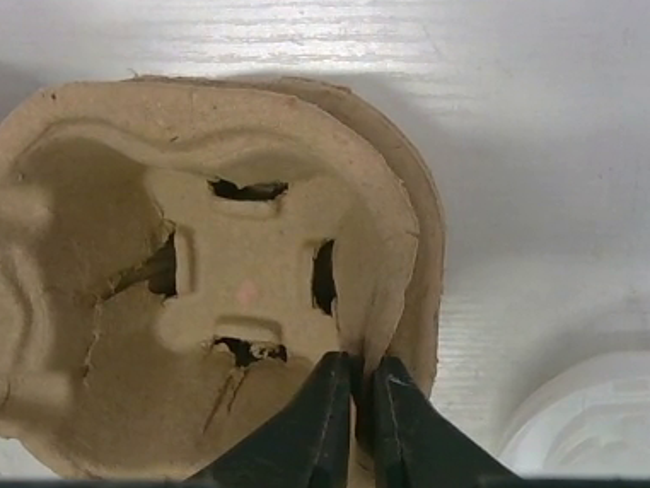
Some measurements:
<question>Report the depth difference of pixel (127, 395) with respect to pixel (459, 482). (in millimetres)</question>
<answer>106</answer>
<question>the depth at pixel (50, 483) (millimetres)?</question>
<answer>34</answer>
<question>Now determine: pixel (587, 463) or pixel (57, 449), which is farther from the camera?</question>
<answer>pixel (587, 463)</answer>
<question>Checking: how far is pixel (483, 86) from my camera right now (millimetres)?</question>
<answer>192</answer>
<question>Taking depth into account, what's the distance between pixel (459, 482) and pixel (483, 86) (millimetres)?</question>
<answer>139</answer>
<question>the depth at pixel (161, 183) (millimetres)?</question>
<answer>184</answer>
